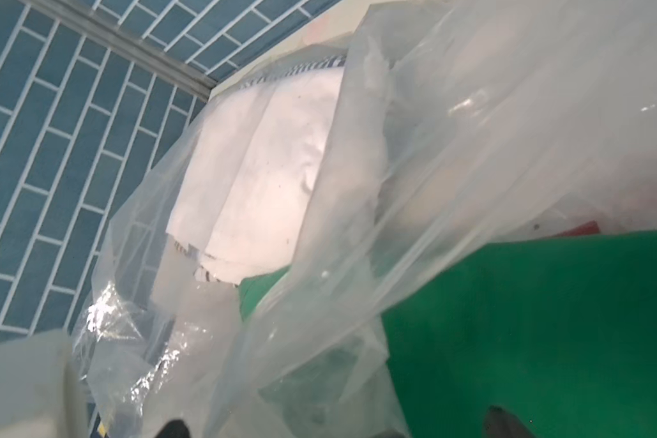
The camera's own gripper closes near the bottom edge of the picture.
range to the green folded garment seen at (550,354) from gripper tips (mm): 142
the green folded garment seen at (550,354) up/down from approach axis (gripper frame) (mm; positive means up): -65
